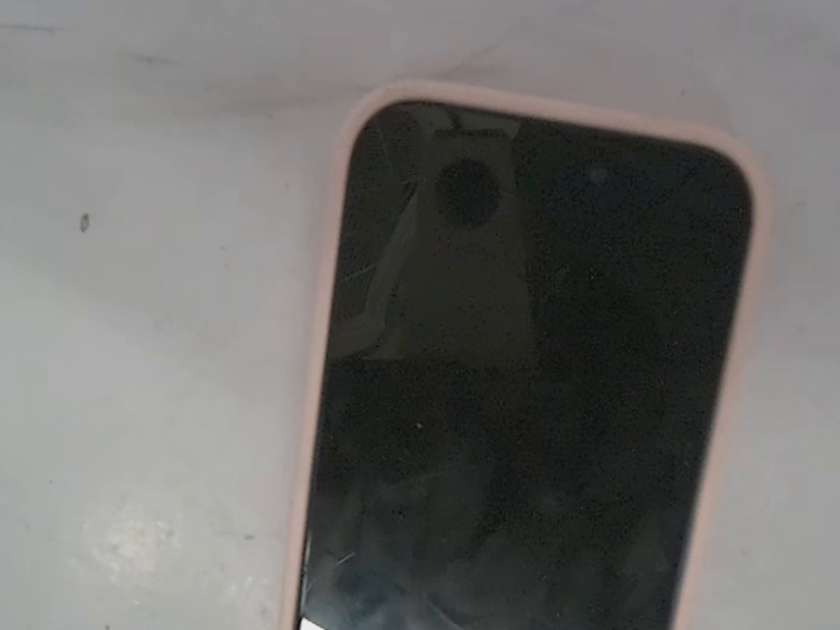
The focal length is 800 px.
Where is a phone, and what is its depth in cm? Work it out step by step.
Position in the image: (545, 233)
Edges: (301, 478), (692, 539)
Apparent span = √((692 − 301)² + (539 − 478)²) = 396 px
True span ≈ 7.4 cm
Distance = focal length × true span / apparent span = 800 × 7.4 / 396 = 14.9 cm
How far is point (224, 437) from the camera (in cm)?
15.5
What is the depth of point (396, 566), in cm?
15.3
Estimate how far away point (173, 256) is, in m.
0.148
